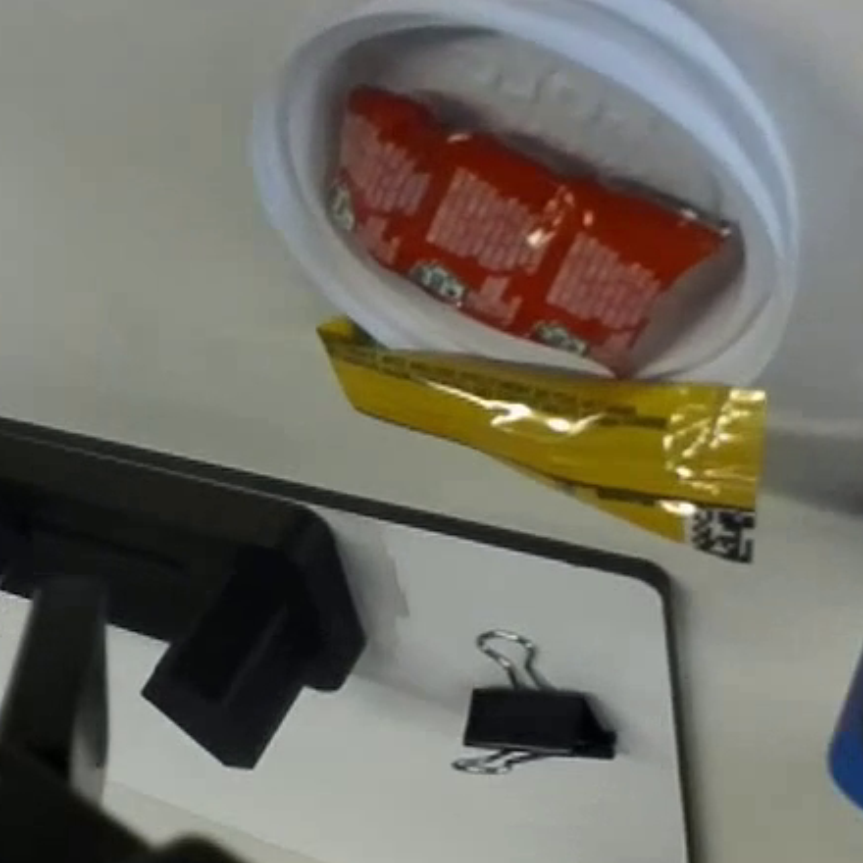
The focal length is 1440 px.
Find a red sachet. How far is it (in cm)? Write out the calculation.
Pixel: (516, 230)
Opposite edges: (332, 163), (691, 310)
Apparent size = sqrt((691 - 332)^2 + (310 - 163)^2) = 388 px
True size ≈ 6.7 cm
Distance = focal length * true size / apparent size = 1440 * 6.7 / 388 = 24.9 cm
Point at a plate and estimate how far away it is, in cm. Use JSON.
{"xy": [567, 91], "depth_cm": 22.6}
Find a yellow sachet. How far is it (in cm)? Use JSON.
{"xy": [595, 434], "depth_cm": 25.9}
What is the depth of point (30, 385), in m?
0.40
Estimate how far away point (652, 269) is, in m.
0.24
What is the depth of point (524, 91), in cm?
23.0
